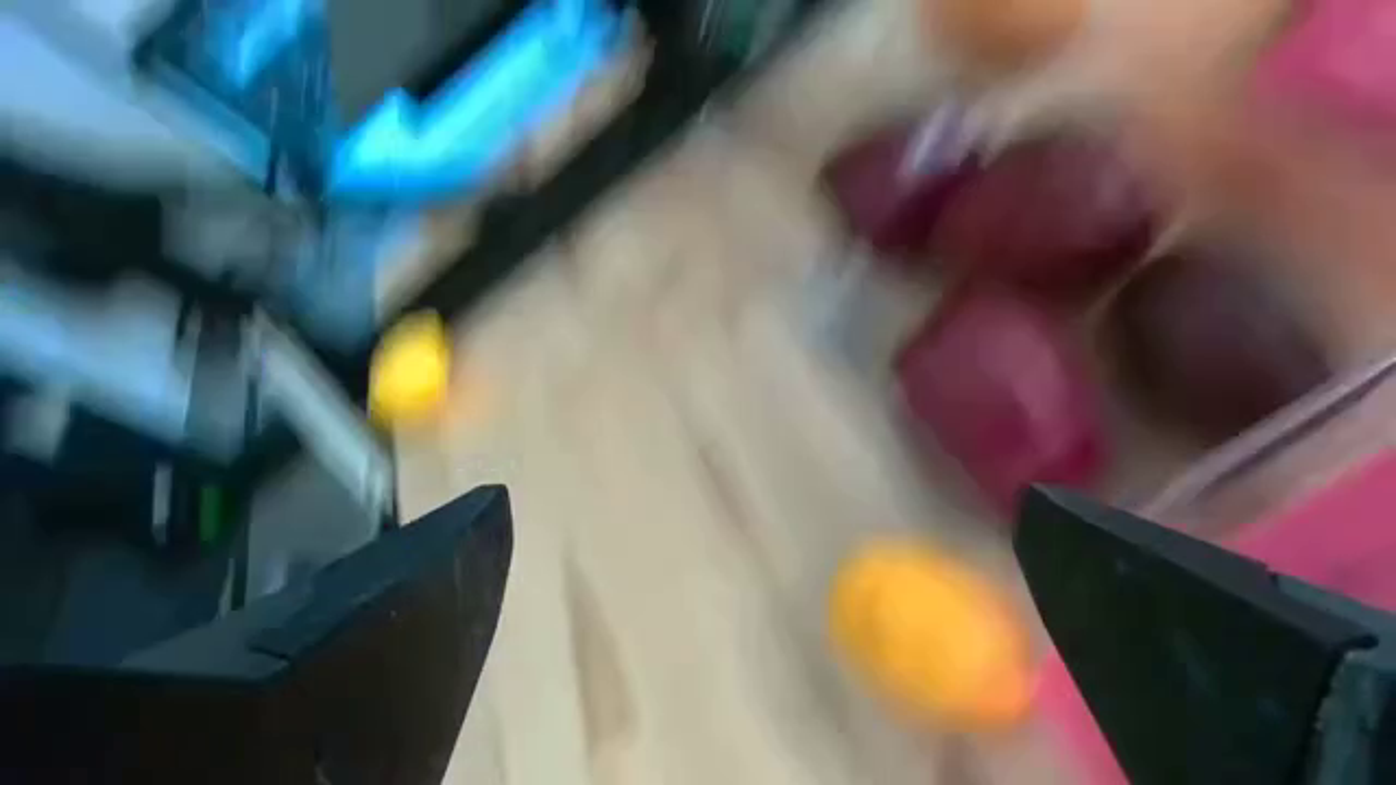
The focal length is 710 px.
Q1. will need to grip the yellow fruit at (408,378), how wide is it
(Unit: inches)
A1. about 2.1 inches

